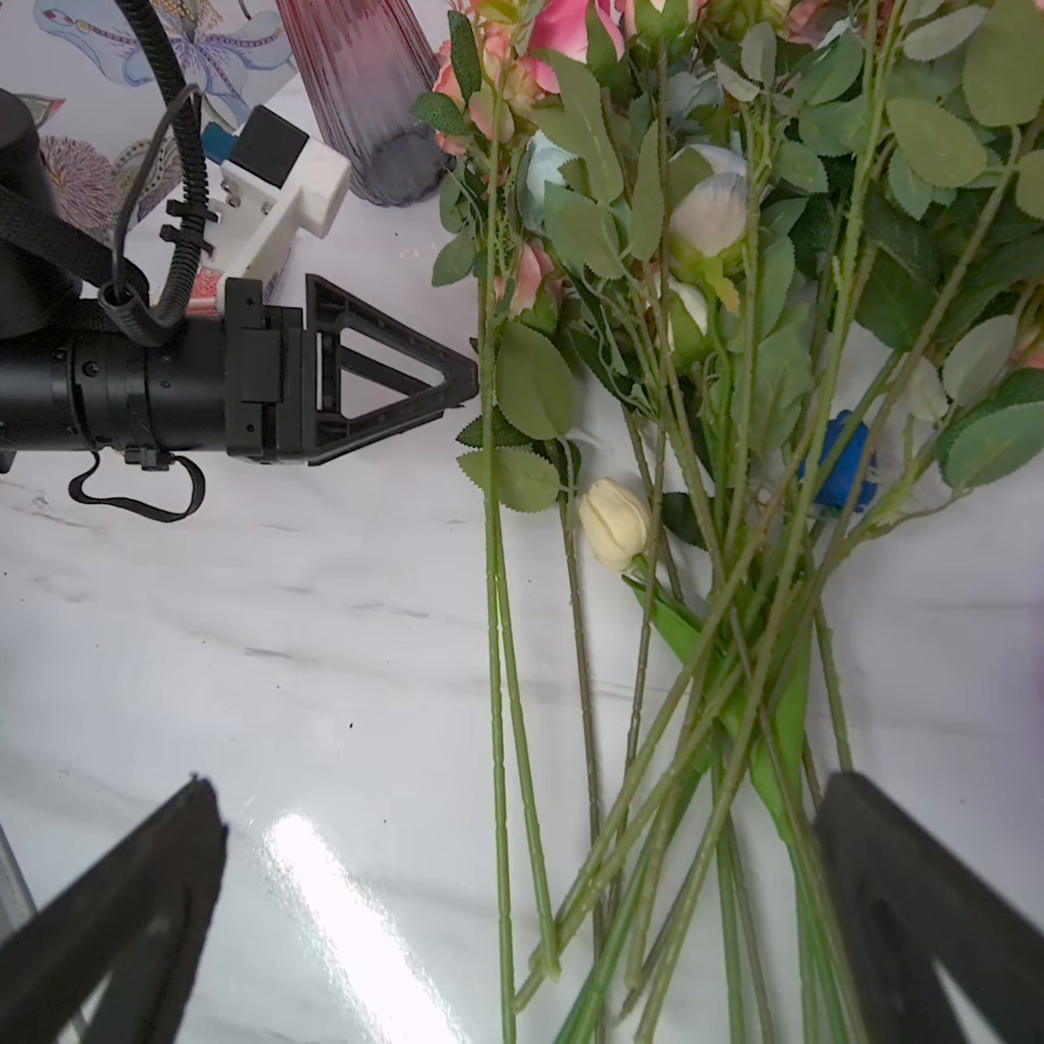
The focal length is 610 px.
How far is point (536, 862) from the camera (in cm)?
26.5
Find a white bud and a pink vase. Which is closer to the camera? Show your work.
White bud: at (611, 511), depth ≈ 29.3 cm
Pink vase: at (365, 60), depth ≈ 39.6 cm
Comparison: 29.3 < 39.6
Answer: white bud
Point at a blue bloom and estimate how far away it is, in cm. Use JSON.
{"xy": [840, 477], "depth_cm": 27.9}
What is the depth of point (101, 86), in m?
0.548
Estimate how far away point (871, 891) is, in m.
0.084
